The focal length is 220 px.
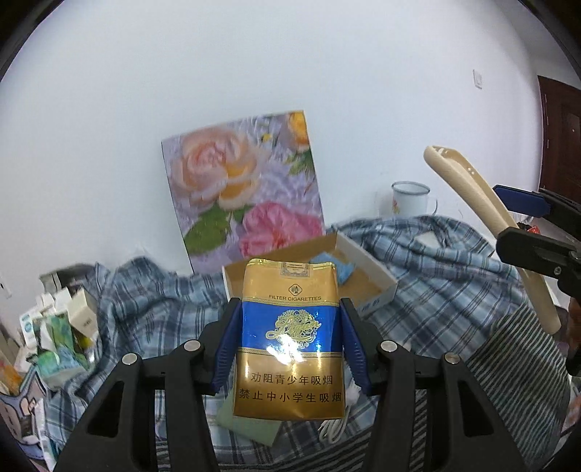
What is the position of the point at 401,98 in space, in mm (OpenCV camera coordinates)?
(319, -422, 482)

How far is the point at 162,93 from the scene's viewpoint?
1.027 feet

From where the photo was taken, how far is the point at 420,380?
0.060 m

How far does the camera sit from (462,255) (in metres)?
0.336

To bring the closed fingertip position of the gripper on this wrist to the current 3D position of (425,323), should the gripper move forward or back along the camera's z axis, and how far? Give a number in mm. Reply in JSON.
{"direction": "forward", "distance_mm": 134}

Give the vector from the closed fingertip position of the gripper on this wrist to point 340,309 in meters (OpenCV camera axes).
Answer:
(0.026, -0.001, -0.020)

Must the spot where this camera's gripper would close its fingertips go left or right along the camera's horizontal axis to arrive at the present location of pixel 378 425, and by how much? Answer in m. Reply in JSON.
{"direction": "right", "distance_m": 0.025}

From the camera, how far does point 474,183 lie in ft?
0.306

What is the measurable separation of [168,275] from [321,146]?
44.3 cm

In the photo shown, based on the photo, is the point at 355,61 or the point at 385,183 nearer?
the point at 355,61

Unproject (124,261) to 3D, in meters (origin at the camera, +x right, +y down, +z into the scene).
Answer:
(-0.393, 0.041, 0.421)

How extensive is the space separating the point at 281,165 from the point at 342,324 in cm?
37.8

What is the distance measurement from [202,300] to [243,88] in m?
0.418

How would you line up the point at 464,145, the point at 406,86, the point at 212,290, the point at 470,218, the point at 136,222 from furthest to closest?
the point at 470,218 → the point at 464,145 → the point at 406,86 → the point at 136,222 → the point at 212,290

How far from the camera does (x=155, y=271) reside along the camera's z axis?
0.396 meters

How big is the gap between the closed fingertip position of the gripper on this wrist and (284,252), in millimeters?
289

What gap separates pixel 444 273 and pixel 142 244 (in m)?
0.625

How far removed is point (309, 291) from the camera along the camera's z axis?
115 millimetres

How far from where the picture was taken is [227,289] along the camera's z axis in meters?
0.329

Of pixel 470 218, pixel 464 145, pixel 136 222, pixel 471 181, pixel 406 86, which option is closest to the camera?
pixel 471 181

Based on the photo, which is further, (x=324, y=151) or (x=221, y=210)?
(x=324, y=151)

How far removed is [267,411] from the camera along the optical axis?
0.076 metres

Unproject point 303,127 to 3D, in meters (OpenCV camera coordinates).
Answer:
(0.026, -0.241, 0.414)

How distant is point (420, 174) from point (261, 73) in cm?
56.7

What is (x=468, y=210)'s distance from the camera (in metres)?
0.819

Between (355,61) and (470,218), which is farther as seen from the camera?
(470,218)

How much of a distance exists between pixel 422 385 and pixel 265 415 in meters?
0.065
